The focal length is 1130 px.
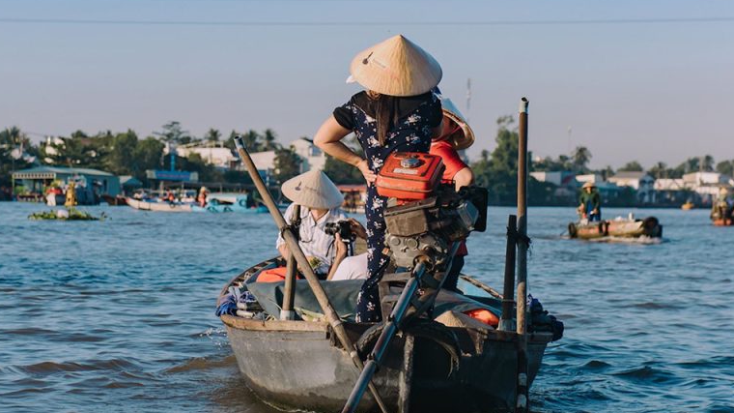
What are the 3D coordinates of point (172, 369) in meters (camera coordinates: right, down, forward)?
(-1.80, 1.51, 10.47)

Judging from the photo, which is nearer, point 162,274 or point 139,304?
point 139,304

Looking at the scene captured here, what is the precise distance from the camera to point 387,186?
22.0ft

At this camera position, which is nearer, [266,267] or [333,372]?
[333,372]

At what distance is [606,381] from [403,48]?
4860mm

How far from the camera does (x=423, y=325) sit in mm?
6980

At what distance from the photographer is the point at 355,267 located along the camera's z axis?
28.1 feet

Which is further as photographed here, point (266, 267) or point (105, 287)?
point (105, 287)

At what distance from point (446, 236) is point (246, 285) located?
254 cm

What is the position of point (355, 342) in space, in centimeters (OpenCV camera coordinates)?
(-7, 84, 698)

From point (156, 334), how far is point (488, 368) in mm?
6409

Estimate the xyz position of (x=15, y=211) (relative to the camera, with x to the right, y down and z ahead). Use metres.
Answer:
(-22.02, 0.30, 70.69)

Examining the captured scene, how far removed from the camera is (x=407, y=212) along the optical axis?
6581mm

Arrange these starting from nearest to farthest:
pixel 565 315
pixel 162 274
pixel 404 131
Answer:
pixel 404 131, pixel 565 315, pixel 162 274

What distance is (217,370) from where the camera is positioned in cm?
1040

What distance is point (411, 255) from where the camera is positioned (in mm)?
6778

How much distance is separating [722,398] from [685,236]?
149ft

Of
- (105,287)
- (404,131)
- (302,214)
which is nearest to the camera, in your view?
(404,131)

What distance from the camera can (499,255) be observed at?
33530 mm

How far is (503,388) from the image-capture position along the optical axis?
7.74m

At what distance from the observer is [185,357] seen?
1124 centimetres

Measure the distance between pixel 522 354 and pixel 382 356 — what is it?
1171 mm

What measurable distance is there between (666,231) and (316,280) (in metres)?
57.9
